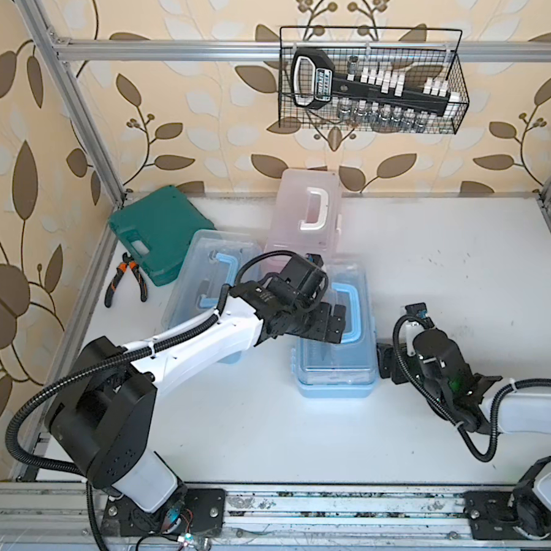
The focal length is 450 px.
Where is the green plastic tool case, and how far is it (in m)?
(165, 222), 1.112 m
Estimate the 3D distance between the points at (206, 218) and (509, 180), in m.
0.812
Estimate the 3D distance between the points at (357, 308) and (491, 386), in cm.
28.2
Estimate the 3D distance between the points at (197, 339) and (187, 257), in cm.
45.3
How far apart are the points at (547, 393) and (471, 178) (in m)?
0.757
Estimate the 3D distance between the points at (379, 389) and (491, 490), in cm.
24.7
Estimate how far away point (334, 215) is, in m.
1.043
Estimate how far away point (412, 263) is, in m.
1.092
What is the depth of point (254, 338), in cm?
58.9
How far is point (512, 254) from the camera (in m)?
1.107
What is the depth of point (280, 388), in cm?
89.3
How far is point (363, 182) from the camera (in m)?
1.235
